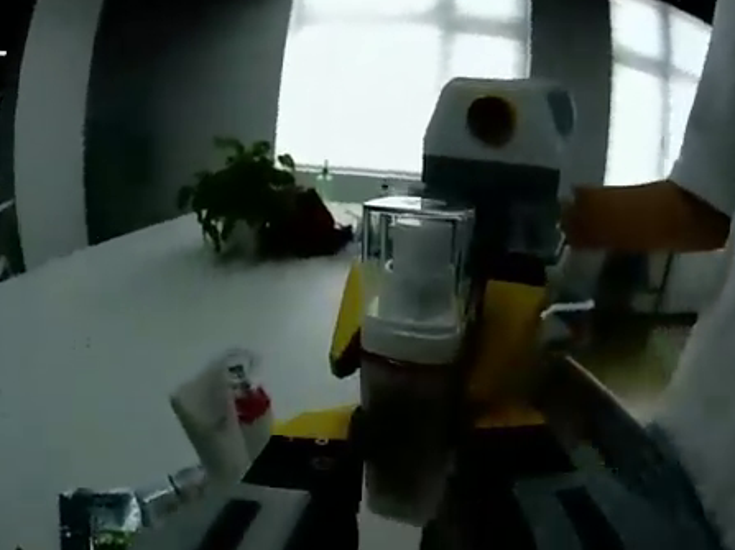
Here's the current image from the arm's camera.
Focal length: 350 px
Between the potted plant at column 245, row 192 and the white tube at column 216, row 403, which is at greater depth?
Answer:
potted plant
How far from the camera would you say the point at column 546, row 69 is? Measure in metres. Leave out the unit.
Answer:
1.84
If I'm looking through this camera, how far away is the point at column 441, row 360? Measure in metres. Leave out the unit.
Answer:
0.09
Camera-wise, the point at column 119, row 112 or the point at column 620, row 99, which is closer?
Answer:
point at column 620, row 99
